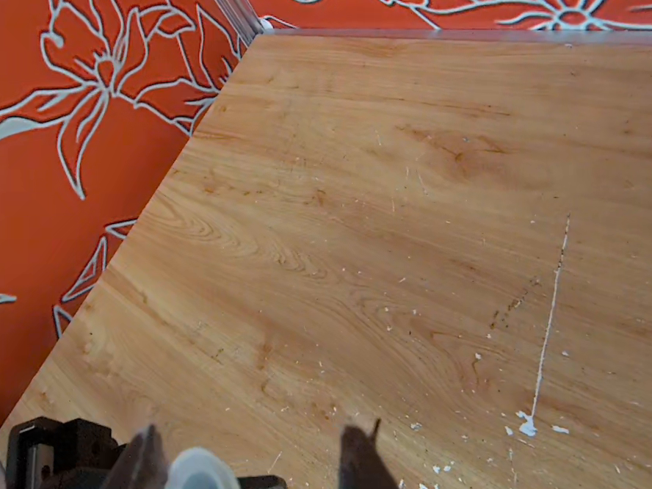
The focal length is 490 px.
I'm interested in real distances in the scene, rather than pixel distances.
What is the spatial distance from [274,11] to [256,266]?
0.441 m

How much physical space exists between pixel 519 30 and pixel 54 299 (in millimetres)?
724

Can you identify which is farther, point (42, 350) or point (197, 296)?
point (42, 350)

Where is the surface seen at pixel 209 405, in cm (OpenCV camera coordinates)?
(-12.8, 15.7, 53.7)

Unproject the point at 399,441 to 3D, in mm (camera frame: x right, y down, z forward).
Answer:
(55, 150, 451)

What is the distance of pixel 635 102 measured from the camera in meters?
0.497

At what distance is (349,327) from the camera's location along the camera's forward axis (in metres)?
0.515

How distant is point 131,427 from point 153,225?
0.870 ft

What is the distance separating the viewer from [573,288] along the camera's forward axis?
1.477 ft

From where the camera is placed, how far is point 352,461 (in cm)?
9.3

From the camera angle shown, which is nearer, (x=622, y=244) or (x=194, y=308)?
(x=622, y=244)

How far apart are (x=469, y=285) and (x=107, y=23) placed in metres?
0.581

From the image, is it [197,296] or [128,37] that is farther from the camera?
[128,37]

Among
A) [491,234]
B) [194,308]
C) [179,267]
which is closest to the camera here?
[491,234]

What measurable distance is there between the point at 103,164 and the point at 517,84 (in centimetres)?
57.1

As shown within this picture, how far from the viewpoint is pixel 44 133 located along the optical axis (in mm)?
625

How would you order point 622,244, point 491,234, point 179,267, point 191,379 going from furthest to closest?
point 179,267 > point 191,379 > point 491,234 > point 622,244

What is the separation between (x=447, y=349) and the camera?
469mm

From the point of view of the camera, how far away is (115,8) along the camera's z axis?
25.75 inches

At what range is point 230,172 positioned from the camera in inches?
27.19

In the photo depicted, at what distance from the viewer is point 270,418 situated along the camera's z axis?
505mm

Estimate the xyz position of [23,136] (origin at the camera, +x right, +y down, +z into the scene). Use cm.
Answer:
(-41.3, -13.5, 60.4)

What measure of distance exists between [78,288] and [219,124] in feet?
1.077
